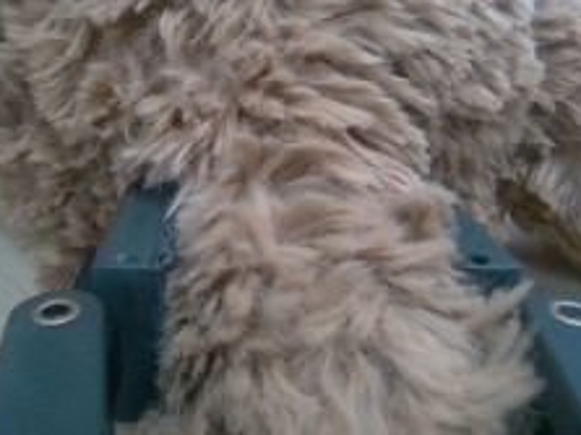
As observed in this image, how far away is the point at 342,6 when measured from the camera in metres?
0.084

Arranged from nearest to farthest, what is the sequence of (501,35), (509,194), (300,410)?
(300,410)
(501,35)
(509,194)

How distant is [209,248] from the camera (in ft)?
0.238

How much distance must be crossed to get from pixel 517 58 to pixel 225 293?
0.068 m

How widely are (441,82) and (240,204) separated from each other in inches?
1.60

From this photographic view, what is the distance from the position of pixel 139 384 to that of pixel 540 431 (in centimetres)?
4.8

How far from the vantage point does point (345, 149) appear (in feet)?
0.257

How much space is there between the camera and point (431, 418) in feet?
0.216

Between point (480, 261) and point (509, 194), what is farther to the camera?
point (509, 194)

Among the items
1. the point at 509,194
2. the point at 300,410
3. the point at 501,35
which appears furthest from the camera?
the point at 509,194

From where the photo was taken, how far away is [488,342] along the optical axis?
0.073 metres

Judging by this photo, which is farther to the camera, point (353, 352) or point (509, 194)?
point (509, 194)

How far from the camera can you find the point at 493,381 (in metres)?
0.068

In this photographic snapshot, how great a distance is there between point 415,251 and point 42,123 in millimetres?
60

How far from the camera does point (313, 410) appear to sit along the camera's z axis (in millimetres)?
66

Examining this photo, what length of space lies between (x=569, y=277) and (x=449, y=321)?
0.122 m

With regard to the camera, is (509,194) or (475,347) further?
(509,194)

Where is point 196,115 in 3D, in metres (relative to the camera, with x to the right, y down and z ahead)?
(-0.013, -0.014, 0.079)

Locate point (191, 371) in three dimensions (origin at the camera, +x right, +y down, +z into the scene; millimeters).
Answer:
(-12, 19, 71)

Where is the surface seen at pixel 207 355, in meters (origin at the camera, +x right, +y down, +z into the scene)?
(-0.010, 0.017, 0.070)

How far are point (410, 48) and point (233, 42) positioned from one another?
1.08 inches

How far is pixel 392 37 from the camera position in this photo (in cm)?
8.6

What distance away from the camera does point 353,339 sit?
0.068 meters
